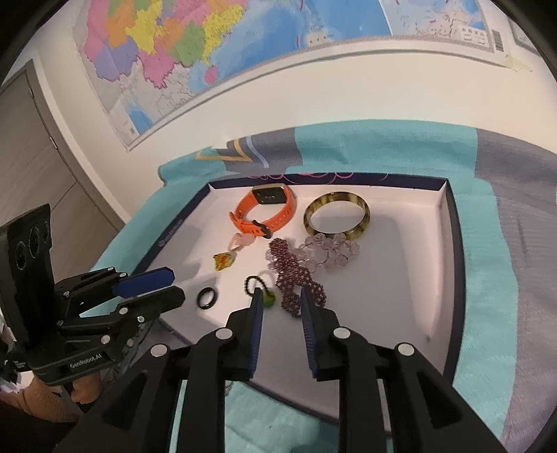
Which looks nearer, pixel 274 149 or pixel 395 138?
pixel 395 138

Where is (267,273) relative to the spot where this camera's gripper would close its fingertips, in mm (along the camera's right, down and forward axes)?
(-12, -9, 51)

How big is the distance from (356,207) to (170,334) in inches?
8.55

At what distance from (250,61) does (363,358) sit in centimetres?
34.8

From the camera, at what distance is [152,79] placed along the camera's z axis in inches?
11.63

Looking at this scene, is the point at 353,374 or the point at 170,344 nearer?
the point at 353,374

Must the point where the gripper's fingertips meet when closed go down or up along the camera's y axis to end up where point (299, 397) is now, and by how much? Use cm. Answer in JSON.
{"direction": "down", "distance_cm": 6.0}

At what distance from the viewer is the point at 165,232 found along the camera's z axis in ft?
0.81

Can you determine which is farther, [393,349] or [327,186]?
[327,186]

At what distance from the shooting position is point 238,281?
7.32 inches

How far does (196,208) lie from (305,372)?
9.74 inches

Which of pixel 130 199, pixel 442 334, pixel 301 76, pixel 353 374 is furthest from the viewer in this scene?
pixel 130 199

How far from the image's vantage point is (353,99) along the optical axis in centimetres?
21.9

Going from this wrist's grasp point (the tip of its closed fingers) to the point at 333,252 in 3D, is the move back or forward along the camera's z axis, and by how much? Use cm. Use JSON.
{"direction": "forward", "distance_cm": 3.1}

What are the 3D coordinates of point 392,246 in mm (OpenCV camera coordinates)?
(89, 4, 152)

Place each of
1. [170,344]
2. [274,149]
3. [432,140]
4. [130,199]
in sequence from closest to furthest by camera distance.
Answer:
[170,344] < [432,140] < [274,149] < [130,199]

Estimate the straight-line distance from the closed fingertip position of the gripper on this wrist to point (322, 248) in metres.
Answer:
0.06

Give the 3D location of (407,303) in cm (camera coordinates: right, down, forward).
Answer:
(8.5, 4.1, 12.0)

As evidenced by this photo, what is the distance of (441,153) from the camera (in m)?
0.19

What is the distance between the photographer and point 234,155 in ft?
1.19

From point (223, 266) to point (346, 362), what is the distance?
0.16 meters

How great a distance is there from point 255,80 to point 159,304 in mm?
313

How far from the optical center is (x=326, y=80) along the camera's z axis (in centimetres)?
21.3

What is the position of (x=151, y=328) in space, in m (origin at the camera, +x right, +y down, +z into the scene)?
(-0.137, 0.093, 0.185)

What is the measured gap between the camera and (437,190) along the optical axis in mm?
147

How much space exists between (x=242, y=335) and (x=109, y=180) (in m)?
1.29

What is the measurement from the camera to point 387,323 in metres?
0.12
